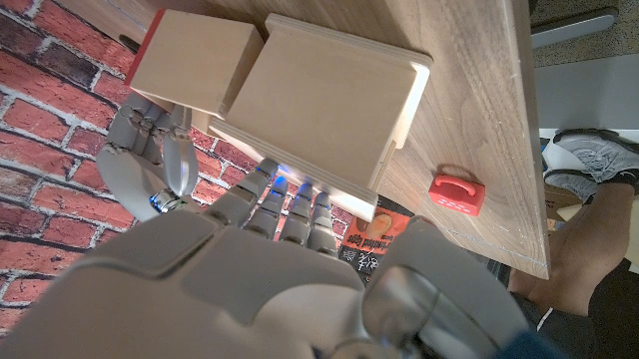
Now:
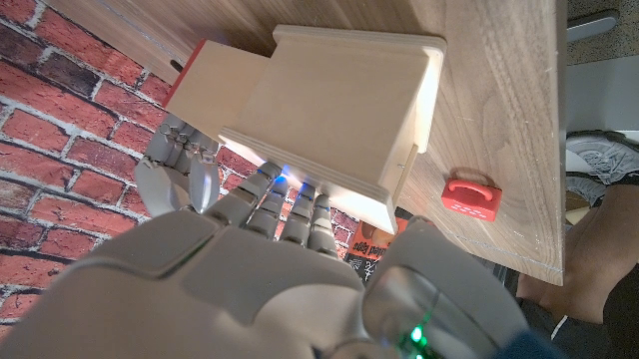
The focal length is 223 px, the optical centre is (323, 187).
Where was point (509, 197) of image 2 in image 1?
[492, 193]
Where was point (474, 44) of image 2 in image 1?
[448, 50]
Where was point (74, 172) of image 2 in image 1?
[74, 161]
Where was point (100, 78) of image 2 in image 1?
[99, 69]
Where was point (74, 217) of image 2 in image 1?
[75, 206]
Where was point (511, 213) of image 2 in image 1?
[495, 209]
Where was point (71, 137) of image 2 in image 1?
[71, 127]
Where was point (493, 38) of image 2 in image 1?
[463, 45]
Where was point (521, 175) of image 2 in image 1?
[500, 172]
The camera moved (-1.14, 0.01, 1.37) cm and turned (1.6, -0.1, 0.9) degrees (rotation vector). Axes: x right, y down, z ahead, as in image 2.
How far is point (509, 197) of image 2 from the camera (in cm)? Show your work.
Same point in image 1: (492, 193)
Lens distortion: small
With the camera's turn undone = (492, 193) rotated by (-1.6, 0.1, -0.9) degrees = (493, 197)
Disparity in x = 493 - 509 = -16 px
Pixels from centre = 493 - 323 = 170 px
Depth = (focal length × move right - pixels from centre × move ahead) / disparity = (223 × (-1.14) - 170 × 1.37) / (-16) = (-254.22 - 232.9) / (-16) = -487.12 / (-16) = 30.4 cm
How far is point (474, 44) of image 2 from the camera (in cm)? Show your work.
Same point in image 1: (448, 50)
Lens distortion: small, but non-square pixels can throw off triangulation
Depth by eye ≈ 14.0 cm
